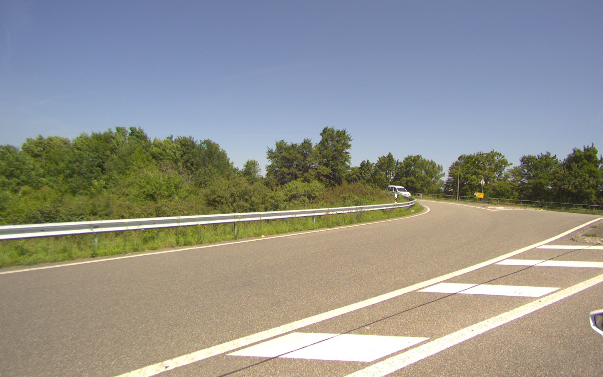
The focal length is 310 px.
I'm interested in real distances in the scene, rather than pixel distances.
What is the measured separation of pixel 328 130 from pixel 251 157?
3618 centimetres

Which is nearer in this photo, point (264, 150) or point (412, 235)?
point (412, 235)

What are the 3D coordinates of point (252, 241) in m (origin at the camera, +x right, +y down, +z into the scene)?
(-1.48, 1.40, 8.92)

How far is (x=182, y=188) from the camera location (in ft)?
103

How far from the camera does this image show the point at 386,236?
9.71 metres

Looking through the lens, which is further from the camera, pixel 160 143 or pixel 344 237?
pixel 160 143

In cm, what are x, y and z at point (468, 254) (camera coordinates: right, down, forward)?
(384, 143, 721)

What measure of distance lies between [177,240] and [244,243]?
5.93 feet

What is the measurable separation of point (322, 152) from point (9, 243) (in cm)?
3870

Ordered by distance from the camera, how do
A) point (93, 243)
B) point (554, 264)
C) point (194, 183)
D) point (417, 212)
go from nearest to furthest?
point (554, 264) → point (93, 243) → point (417, 212) → point (194, 183)

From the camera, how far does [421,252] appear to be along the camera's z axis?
7.32m

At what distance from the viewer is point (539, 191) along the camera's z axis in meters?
45.8

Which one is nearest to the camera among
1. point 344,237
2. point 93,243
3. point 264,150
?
point 93,243

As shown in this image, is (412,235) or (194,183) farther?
(194,183)

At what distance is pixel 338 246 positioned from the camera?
26.5ft

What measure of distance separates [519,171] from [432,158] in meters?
14.6

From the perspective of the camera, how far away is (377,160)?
229ft

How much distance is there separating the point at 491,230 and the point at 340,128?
37.0 metres

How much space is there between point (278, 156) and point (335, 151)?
27.3ft

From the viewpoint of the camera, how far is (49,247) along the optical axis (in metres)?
7.49

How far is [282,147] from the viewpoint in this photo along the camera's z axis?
4777 cm

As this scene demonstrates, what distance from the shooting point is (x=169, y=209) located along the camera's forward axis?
42.6ft

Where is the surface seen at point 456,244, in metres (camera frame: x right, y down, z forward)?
(4.16, 1.40, 8.41)
